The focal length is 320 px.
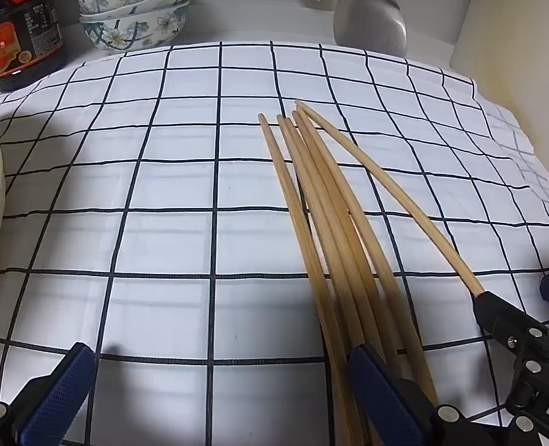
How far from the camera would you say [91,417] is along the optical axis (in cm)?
8.8

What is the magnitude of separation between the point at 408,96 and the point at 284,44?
0.421 feet

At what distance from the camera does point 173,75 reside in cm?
23.9

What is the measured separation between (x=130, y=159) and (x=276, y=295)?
0.122m

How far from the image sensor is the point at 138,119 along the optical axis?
0.205 m

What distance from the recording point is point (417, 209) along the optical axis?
0.182 metres

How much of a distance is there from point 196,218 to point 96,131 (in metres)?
0.115

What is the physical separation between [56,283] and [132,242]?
4.3 cm

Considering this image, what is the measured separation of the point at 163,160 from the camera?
180mm

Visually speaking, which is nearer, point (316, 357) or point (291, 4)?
point (316, 357)

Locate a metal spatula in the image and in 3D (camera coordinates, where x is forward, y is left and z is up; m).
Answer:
(372,16), at (0.284, -0.116, 0.228)

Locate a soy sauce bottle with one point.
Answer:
(14, 11)

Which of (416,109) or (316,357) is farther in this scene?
(416,109)

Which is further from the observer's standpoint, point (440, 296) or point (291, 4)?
point (291, 4)

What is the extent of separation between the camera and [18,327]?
0.102 meters

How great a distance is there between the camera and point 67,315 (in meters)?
0.113

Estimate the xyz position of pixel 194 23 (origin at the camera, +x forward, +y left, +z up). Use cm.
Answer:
(33.7, 8.9, 25.8)

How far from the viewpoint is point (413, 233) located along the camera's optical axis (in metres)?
0.170

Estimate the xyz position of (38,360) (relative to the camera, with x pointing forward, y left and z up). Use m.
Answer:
(0.096, 0.098, -0.057)

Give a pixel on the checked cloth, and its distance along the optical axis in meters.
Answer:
(171, 171), 0.175 meters
